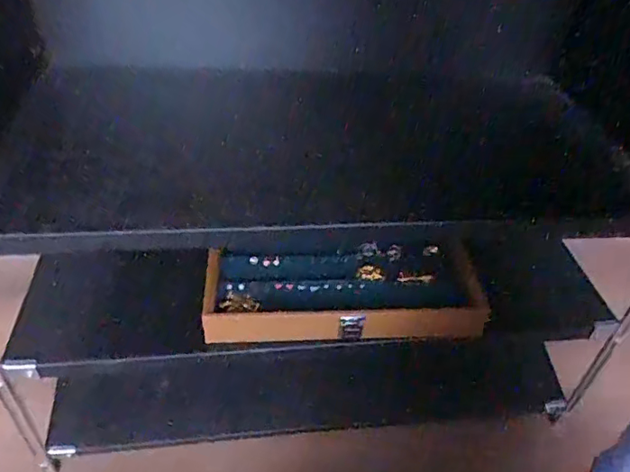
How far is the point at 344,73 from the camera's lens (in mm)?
347

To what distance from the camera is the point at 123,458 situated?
2.552 ft

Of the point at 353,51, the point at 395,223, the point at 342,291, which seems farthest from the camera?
the point at 342,291

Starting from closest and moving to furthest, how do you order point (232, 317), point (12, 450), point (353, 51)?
point (353, 51)
point (232, 317)
point (12, 450)

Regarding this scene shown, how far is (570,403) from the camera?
856mm

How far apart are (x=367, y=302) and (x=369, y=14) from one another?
526 mm

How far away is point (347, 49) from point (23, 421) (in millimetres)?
655

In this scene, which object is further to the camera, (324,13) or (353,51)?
(353,51)

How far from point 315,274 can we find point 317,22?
48.2 cm

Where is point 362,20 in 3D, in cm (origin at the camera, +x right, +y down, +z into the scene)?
(2.4, -10.9, 26.9)

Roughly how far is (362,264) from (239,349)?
0.197 m

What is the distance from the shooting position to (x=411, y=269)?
729 millimetres

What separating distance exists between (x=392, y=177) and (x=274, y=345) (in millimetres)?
294

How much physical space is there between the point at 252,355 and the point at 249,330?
37 millimetres

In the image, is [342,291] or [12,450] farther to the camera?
[12,450]

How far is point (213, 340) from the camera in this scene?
26.35 inches

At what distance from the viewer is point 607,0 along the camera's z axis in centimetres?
35.0

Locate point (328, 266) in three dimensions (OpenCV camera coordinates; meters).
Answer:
(0.019, 0.042, 0.738)

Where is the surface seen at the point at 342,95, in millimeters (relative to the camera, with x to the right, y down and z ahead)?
(20, -100, 382)

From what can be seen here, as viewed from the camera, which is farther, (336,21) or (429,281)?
(429,281)

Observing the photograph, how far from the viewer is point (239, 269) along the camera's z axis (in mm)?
752

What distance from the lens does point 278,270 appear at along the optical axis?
0.742 metres

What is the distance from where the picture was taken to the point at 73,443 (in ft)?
2.490
